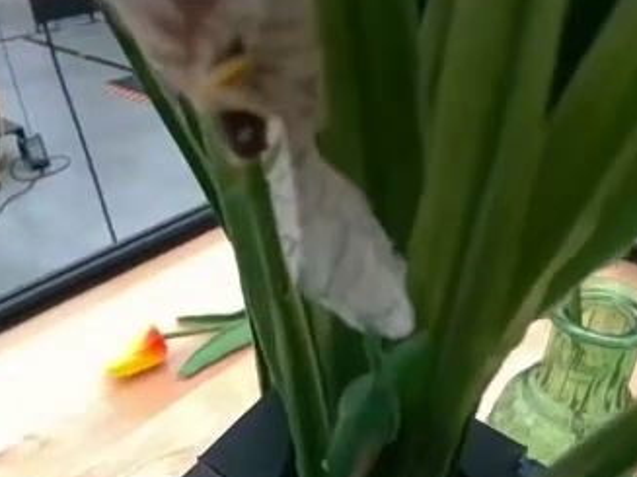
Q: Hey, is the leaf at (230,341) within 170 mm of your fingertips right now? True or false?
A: False
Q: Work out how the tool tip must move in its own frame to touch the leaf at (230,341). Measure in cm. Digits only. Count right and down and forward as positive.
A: (-4.6, 13.1, 33.2)
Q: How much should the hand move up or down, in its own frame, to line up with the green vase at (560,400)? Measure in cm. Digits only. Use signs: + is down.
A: 8.7
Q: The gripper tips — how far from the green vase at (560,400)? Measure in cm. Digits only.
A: 22.1
